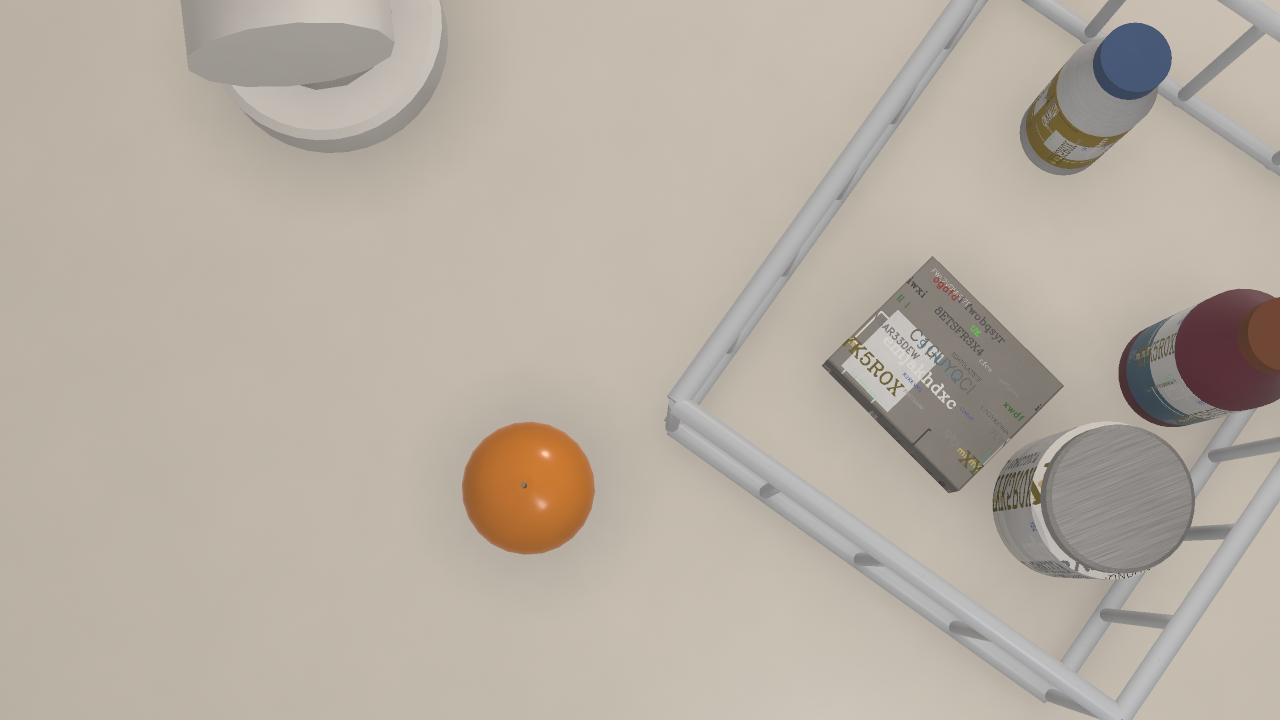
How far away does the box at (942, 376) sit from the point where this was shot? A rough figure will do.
It's roughly 84 centimeters from the lens.
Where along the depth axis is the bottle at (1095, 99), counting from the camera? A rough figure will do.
About 77 centimeters.
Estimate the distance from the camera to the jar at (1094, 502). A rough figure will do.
Depth: 75 centimeters.
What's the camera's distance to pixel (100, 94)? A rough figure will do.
Depth: 89 centimeters.
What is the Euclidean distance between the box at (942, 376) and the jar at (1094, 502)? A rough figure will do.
11 centimeters
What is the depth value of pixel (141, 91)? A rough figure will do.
Roughly 89 centimeters.
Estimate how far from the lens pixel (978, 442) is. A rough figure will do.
Around 84 centimeters.
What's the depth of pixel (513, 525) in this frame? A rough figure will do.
Looks like 81 centimeters.
